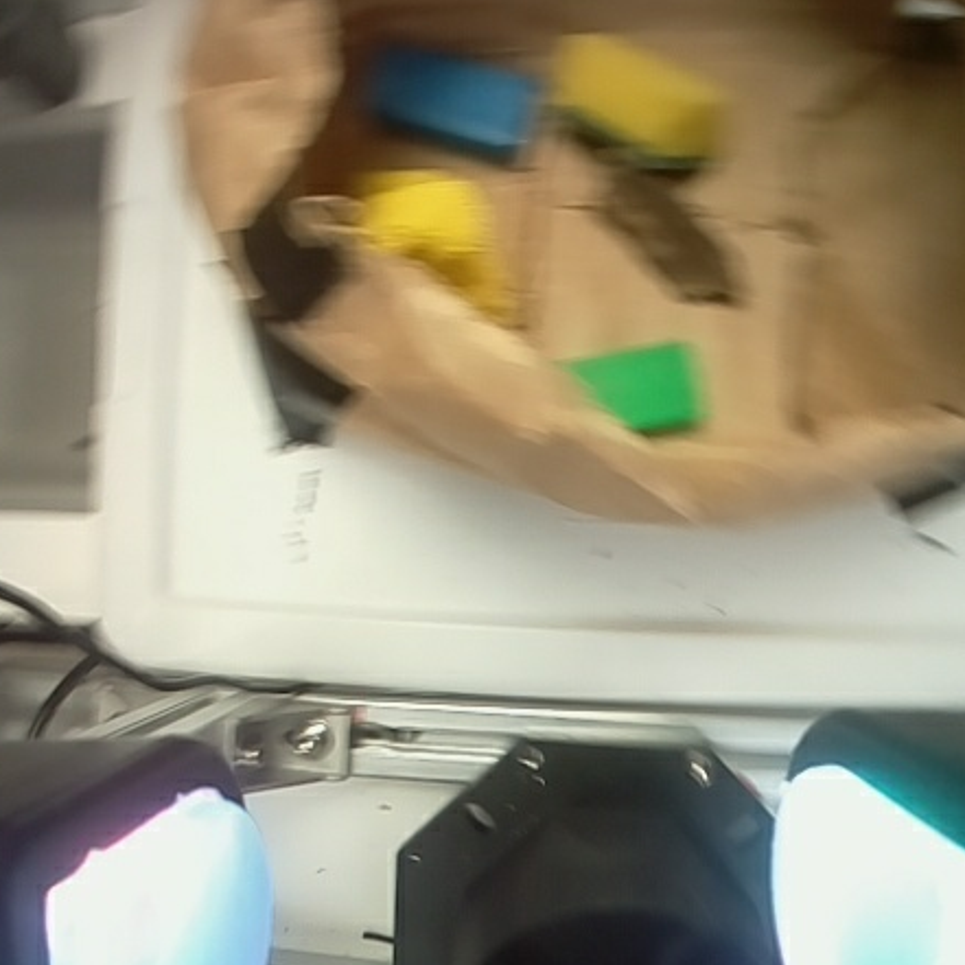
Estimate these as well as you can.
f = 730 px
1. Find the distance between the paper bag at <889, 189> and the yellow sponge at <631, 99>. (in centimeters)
10.5 centimetres
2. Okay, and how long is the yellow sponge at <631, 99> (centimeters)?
6.5 centimetres
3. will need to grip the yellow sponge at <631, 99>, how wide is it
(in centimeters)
3.0 centimetres
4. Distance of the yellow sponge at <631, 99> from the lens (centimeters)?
24.4 centimetres
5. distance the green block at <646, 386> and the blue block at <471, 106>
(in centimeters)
12.4 centimetres
